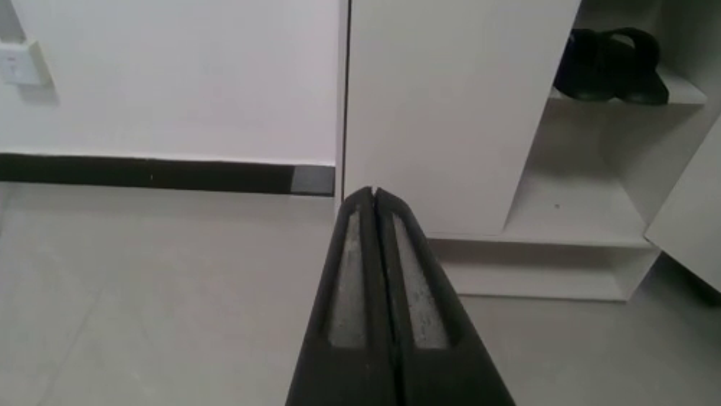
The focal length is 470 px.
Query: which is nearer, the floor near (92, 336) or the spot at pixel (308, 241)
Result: floor near (92, 336)
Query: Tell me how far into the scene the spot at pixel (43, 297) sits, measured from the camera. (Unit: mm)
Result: 801
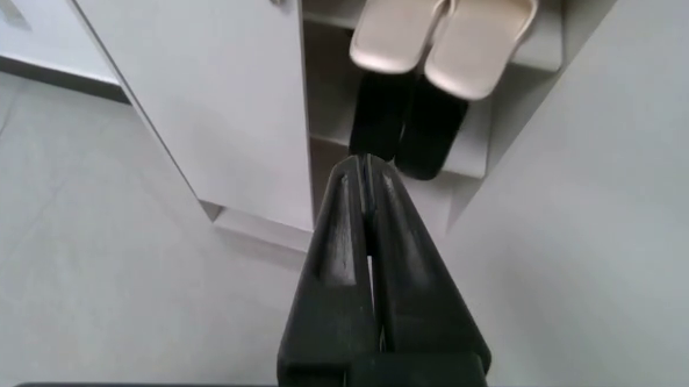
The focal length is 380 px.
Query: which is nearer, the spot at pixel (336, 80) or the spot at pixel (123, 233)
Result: spot at pixel (336, 80)
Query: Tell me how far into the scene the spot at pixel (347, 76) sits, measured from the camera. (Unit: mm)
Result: 715
